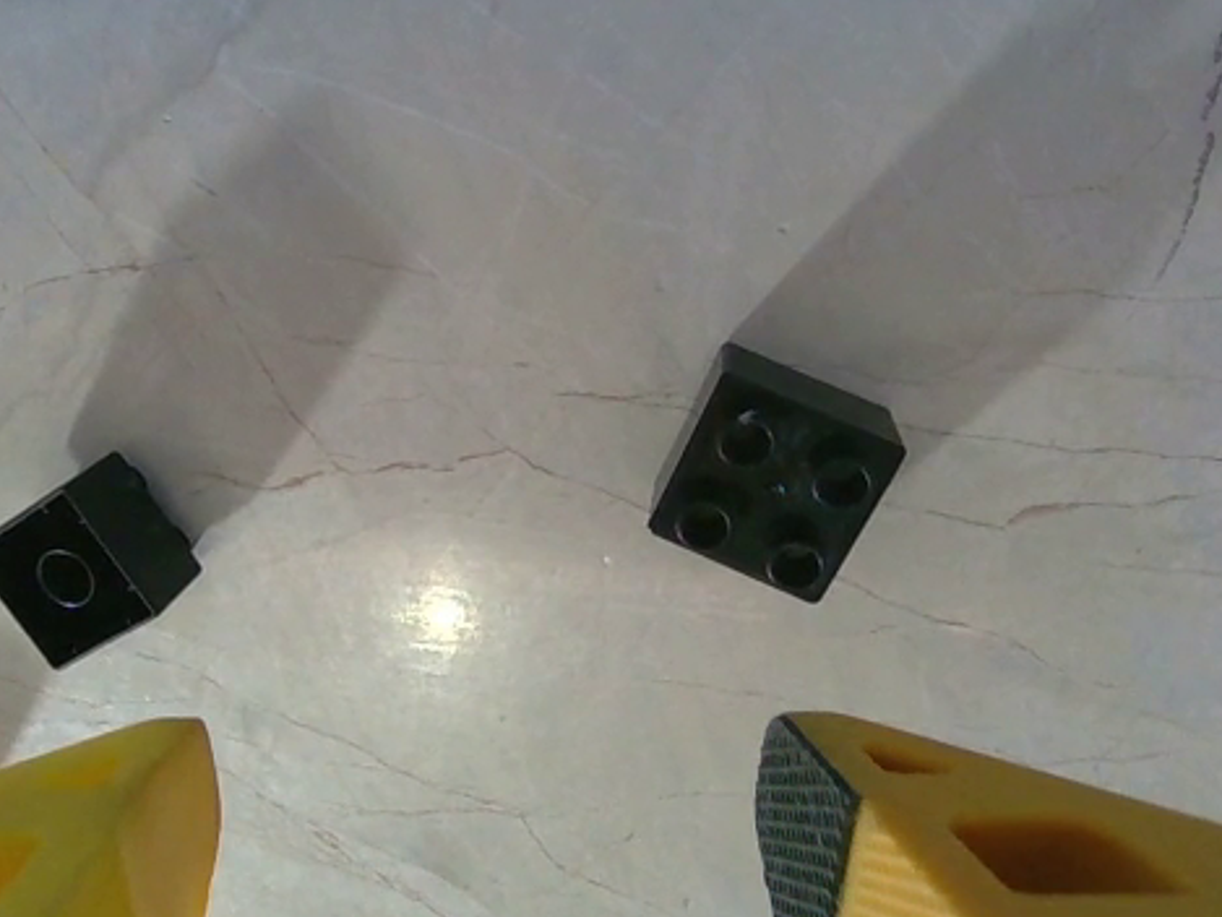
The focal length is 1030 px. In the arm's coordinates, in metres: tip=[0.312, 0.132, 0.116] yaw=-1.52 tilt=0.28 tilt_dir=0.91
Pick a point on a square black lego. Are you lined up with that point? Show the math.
Square black lego: at (782, 467)
Where the gripper would land: (604, 422)
Gap right in the picture ≈ 0.030 m
Gap up in the picture ≈ 0.000 m
Picture right, in the arm's axes = (cos(yaw), sin(yaw)) = (cos(-1.52), sin(-1.52)) = (0.051, -0.999)
Picture up, in the arm's axes = (-sin(yaw), cos(yaw)) = (0.999, 0.051)
Move = gap right * picture right + gap up * picture up = 0.030 * (0.051, -0.999) + 0.000 * (0.999, 0.051) = (0.002, -0.030) m
New position = tip + move = (0.312, 0.132) + (0.002, -0.030) = (0.314, 0.102) m
Distance to move = sqrt(0.002^2 + (-0.030)^2) = 0.030 m
Lined up (within 0.02 m)? 0.030 >= 0.02, so no
